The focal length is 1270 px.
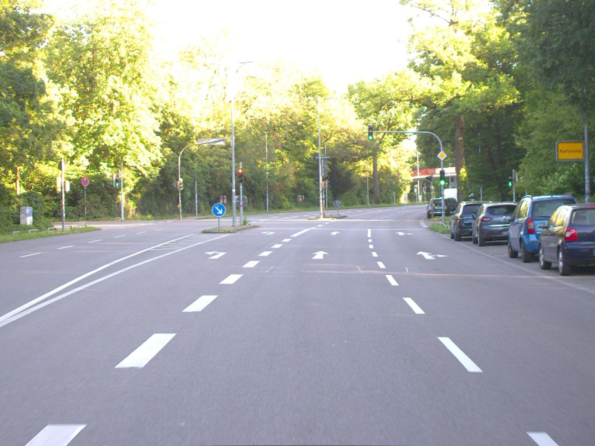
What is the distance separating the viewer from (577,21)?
4038 cm

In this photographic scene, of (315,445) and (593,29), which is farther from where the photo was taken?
(593,29)

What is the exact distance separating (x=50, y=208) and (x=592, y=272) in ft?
159

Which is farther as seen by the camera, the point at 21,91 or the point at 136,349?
the point at 21,91

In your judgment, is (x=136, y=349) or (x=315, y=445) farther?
(x=136, y=349)

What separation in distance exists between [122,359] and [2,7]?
131ft

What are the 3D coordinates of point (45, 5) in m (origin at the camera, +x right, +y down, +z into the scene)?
(-10.83, -9.31, 54.69)

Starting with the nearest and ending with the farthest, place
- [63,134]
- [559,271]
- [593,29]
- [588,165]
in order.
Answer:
[559,271]
[593,29]
[588,165]
[63,134]

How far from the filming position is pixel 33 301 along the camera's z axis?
19.1 m

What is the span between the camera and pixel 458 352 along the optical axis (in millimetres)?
13083

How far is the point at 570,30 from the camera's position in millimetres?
41619

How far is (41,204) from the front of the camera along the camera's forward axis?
71248mm

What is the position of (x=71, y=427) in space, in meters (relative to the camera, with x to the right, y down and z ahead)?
(-1.53, 1.38, 8.64)

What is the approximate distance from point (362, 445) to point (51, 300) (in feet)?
39.1

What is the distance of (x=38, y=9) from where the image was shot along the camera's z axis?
5434cm

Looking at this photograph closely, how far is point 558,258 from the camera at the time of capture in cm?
2828

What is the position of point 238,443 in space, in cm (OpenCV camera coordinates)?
(-38, 139, 810)

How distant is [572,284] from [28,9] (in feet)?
121

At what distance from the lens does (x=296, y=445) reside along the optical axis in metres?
8.01

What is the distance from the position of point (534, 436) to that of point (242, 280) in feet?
53.3

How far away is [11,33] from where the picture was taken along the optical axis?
2230 inches

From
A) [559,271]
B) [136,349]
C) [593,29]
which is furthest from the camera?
[593,29]

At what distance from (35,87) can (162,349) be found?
39.8 metres
